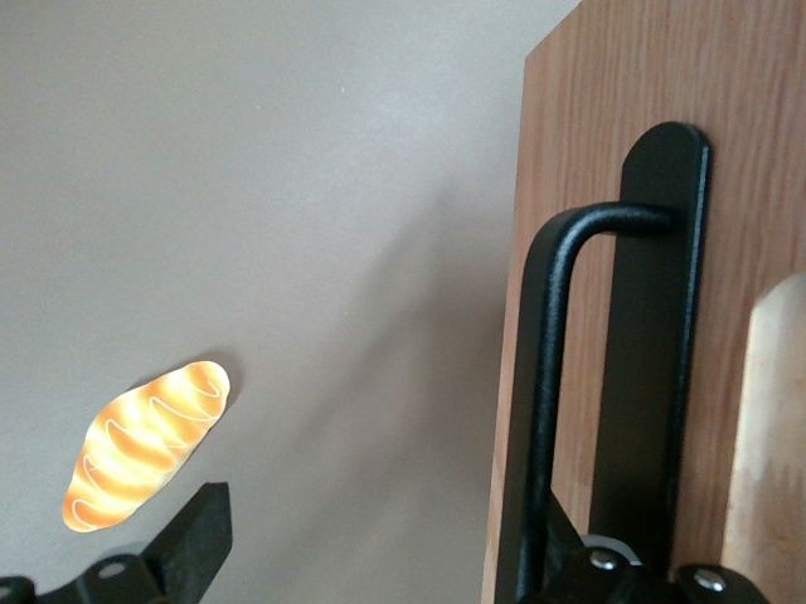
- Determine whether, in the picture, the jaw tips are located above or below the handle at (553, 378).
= below
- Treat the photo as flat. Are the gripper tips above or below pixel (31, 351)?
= below
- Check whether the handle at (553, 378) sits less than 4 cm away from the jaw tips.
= no
